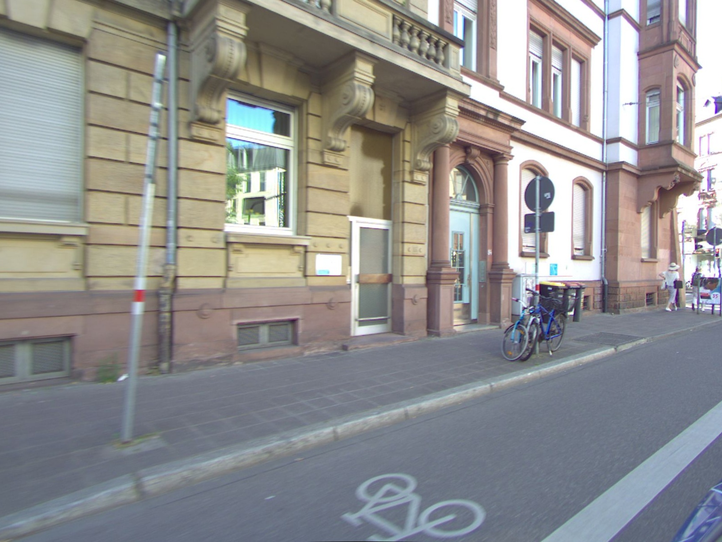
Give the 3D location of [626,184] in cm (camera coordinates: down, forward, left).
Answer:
(-274, 1471, -880)

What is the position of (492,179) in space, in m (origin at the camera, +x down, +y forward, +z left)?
(-2.11, 10.64, -3.14)

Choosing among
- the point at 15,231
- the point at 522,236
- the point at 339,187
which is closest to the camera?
the point at 15,231

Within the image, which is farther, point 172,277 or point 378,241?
point 378,241

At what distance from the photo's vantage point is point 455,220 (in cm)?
1024

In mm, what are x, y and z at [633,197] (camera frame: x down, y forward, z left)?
(-2406, 15170, -9303)

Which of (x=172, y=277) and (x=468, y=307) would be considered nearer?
(x=172, y=277)

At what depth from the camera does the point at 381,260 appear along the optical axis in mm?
8691

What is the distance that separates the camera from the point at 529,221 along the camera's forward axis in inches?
307

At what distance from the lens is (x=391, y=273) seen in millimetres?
8716

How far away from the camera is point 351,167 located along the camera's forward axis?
814cm

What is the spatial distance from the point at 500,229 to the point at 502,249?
480mm

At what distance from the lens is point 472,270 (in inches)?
418

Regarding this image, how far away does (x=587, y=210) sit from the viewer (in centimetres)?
1449

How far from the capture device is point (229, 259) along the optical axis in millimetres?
6387

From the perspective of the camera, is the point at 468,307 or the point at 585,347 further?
the point at 468,307

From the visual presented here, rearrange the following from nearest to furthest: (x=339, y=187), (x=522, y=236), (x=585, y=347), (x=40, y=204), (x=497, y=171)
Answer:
(x=40, y=204), (x=339, y=187), (x=585, y=347), (x=497, y=171), (x=522, y=236)

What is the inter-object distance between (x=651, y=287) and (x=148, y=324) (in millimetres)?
16963

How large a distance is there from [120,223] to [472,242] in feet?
24.8

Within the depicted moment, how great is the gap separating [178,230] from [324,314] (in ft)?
8.50

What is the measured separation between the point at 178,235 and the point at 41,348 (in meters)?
1.98

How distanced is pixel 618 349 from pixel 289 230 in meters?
6.42

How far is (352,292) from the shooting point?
7.77 metres
